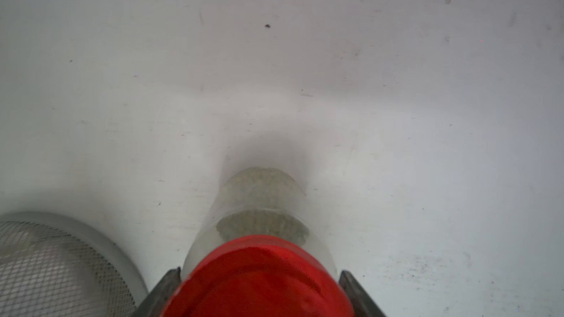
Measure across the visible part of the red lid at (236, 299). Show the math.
True span: about 5.1 cm
Endpoints: (170, 299), (347, 299)
Span in pixels = 347 - 170 = 177 px
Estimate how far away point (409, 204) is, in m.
0.203
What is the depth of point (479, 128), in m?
0.195
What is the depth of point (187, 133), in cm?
19.1
